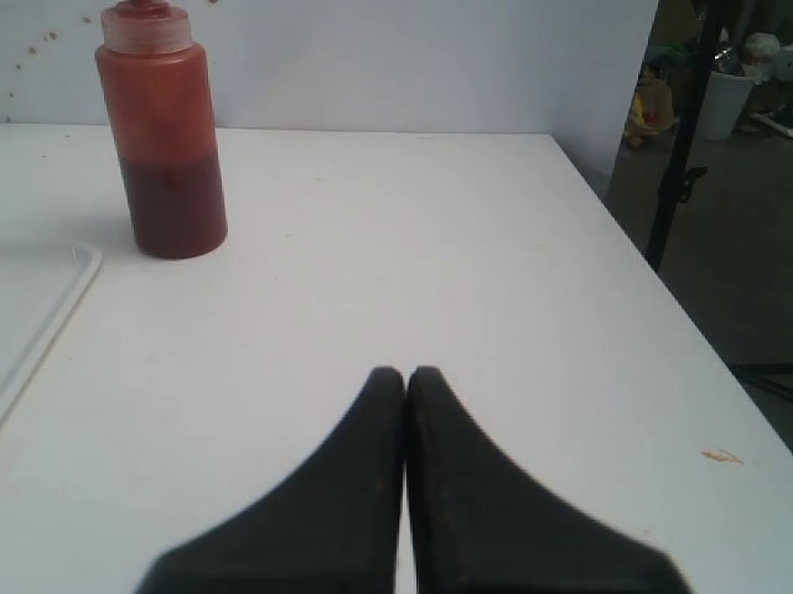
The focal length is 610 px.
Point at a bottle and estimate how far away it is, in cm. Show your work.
Position in the image: (150, 62)
Edge pixels: (114, 138), (212, 116)
Size in the image = sqrt((212 - 114)^2 + (138 - 116)^2) = 100 px
Real size: about 6.9 cm
Distance from the camera = focal length * real size / size in the image = 610 * 6.9 / 100 = 42.1 cm
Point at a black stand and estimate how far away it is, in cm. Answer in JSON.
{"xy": [675, 188], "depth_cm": 80.5}
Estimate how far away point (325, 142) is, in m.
0.69
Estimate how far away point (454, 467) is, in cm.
8.4
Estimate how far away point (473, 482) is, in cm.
7.9
